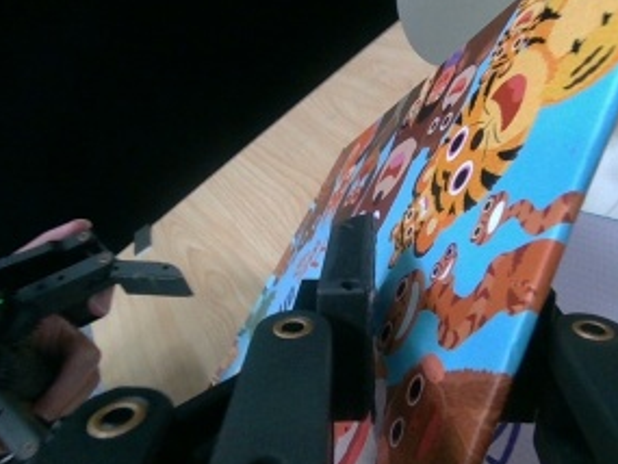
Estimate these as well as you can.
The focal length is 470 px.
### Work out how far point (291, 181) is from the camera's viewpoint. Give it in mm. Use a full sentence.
Point (291, 181) is at a depth of 478 mm.

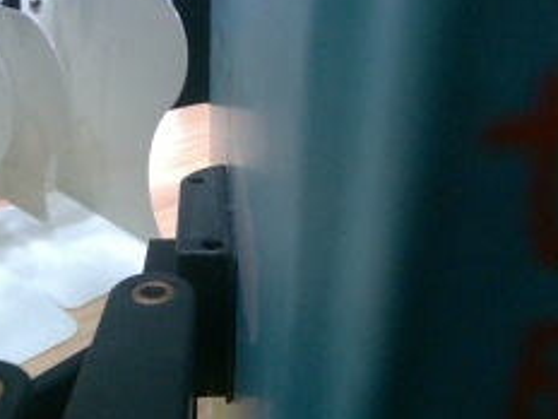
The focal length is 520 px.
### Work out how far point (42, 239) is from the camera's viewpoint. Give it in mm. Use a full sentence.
Point (42, 239) is at a depth of 349 mm.

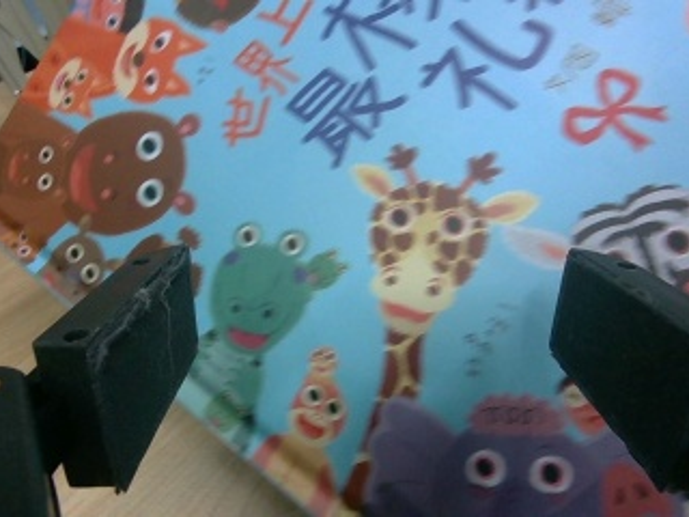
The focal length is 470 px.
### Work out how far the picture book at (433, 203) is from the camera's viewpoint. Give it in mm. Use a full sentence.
The picture book at (433, 203) is at a depth of 133 mm.

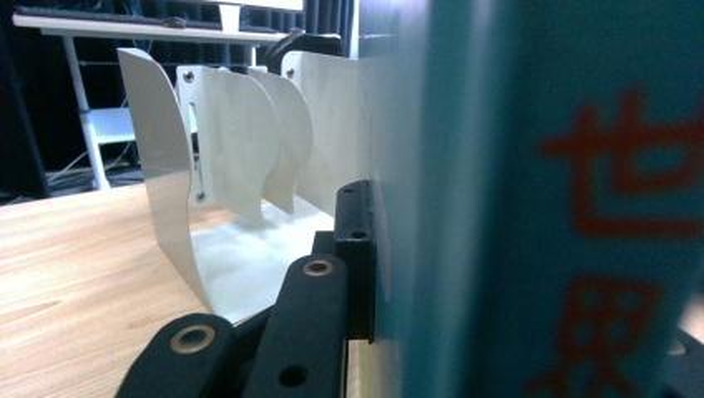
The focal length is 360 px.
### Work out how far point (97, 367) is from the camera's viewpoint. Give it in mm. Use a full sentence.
Point (97, 367) is at a depth of 220 mm.

